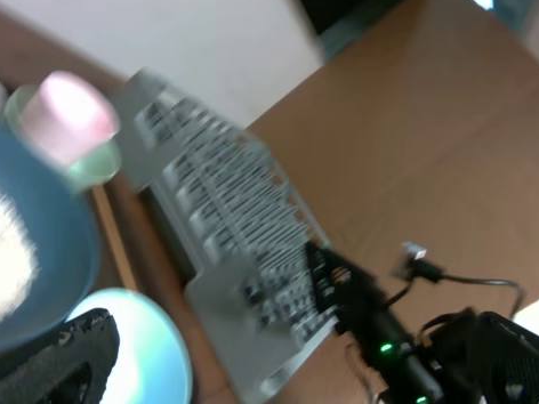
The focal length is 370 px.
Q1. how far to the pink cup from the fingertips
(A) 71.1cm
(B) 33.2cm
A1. B

